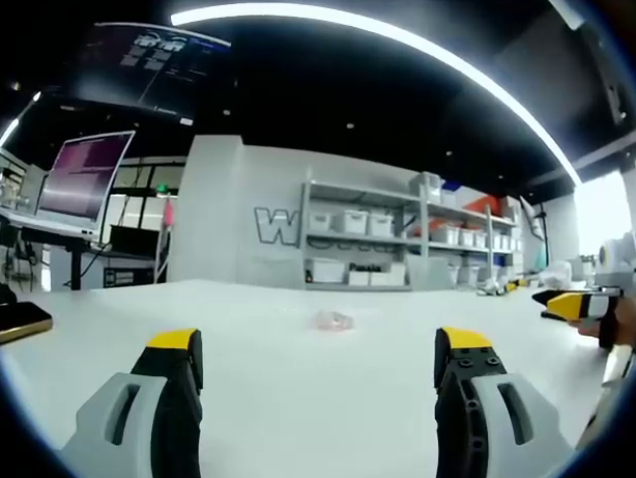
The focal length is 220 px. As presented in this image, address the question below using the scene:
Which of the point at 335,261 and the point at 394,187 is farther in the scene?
the point at 394,187

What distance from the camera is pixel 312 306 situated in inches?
27.69

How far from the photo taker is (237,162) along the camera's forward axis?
2.744 m

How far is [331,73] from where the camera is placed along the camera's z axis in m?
1.925

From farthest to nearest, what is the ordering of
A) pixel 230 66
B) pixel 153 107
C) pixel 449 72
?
pixel 153 107, pixel 230 66, pixel 449 72

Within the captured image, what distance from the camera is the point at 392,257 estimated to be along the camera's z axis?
3.167 metres

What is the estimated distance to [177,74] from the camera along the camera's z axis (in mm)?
1722

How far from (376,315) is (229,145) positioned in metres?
2.900

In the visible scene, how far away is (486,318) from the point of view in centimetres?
42.0

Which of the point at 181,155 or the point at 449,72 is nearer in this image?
the point at 449,72

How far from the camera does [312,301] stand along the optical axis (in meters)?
0.832

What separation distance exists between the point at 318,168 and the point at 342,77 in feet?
4.596

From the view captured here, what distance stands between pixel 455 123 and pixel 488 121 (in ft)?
1.740

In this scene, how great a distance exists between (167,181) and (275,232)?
2.147 m

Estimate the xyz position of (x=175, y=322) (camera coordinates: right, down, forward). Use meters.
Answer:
(-0.247, 0.147, 0.305)

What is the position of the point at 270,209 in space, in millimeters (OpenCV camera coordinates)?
(-627, -385, 2867)

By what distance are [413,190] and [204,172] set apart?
295.6cm

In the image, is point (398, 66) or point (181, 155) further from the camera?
point (181, 155)

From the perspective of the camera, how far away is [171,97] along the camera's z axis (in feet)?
6.830

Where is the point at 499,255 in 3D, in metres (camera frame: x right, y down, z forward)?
(2.940, 0.281, 2.653)

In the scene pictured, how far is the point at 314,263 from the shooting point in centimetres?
250.8

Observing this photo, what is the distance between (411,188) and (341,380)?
328.9cm

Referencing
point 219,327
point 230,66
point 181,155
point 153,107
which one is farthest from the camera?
point 181,155
